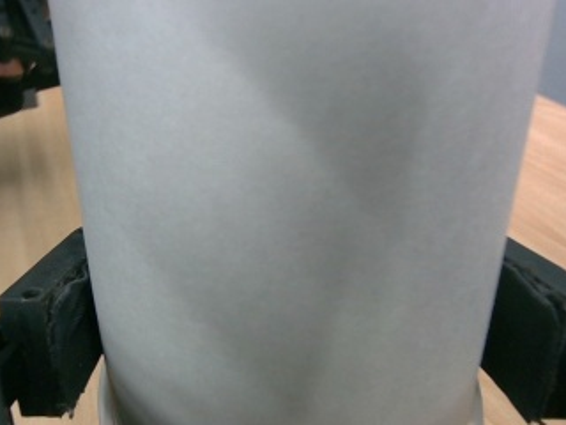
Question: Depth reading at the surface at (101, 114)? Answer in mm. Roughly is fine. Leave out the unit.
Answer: 47

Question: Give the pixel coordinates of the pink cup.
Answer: not in this picture

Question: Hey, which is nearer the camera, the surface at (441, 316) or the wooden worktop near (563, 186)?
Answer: surface at (441, 316)

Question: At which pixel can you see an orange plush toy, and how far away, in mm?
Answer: no orange plush toy in view

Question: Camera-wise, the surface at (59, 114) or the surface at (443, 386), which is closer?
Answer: surface at (443, 386)

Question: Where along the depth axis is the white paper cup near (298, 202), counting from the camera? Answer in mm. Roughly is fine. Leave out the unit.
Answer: 45

